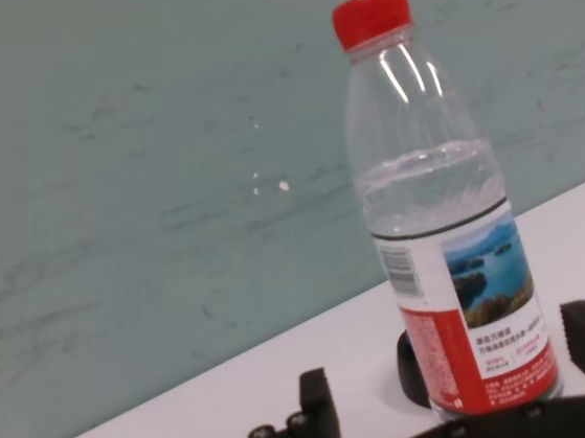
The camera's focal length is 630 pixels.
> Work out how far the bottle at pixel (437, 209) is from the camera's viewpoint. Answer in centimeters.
It's roughly 26.1cm from the lens.
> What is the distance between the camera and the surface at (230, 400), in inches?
18.6in, roughly.
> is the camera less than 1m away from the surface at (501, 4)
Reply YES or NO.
YES.
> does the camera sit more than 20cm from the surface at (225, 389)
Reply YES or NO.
YES.
